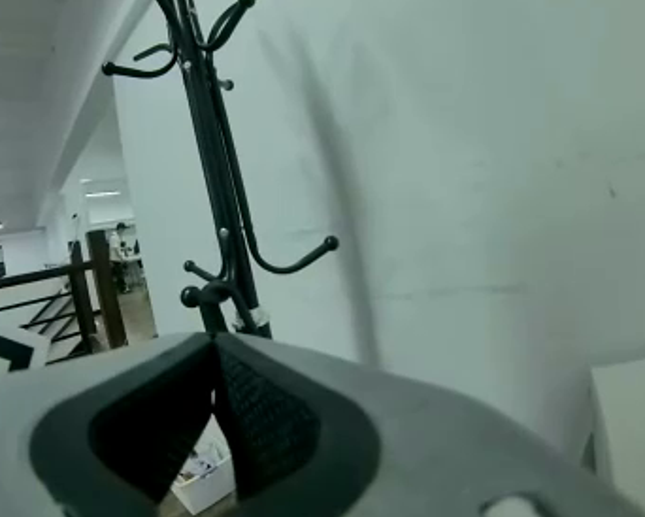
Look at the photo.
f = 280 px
What distance is the point at [329, 387] from the camera at?
=> around 3.3 inches
Find the real distance, not the image one, between the point at [329, 387] and the stand at [210, 121].
=> around 15.0 inches
Estimate the camera's range to the stand at [210, 121].
=> around 13.6 inches
Is the point at [338, 57] out past 9 inches from the camera?
=> yes
